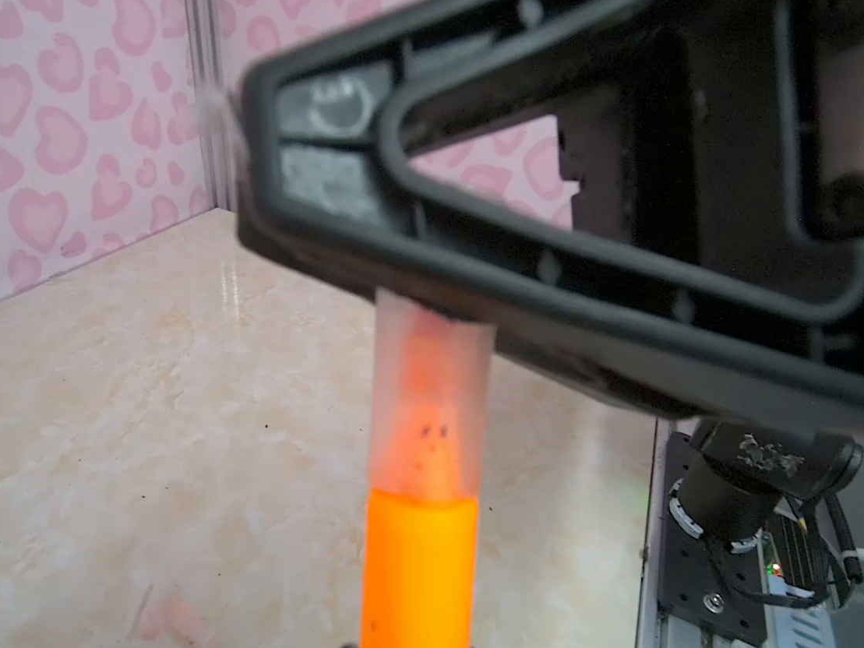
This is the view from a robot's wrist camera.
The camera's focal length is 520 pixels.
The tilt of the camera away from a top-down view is 59°.
